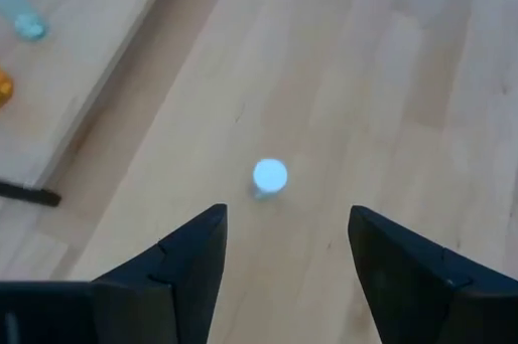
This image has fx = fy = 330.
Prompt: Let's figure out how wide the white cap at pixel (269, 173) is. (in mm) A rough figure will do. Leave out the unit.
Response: 26

